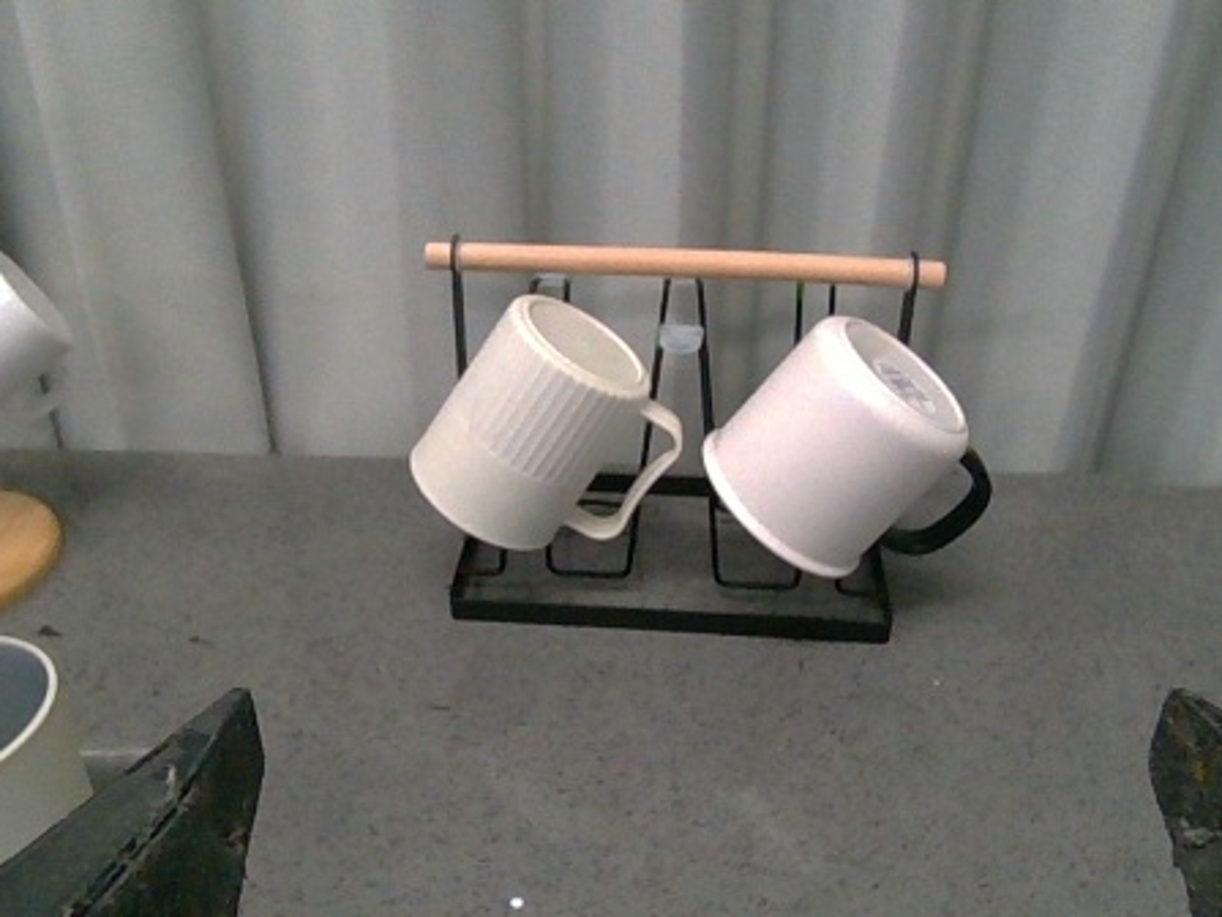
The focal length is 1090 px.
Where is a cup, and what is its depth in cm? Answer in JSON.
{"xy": [549, 399], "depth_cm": 48.8}
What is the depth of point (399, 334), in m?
0.673
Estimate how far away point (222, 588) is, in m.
0.591
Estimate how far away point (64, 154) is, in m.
0.599
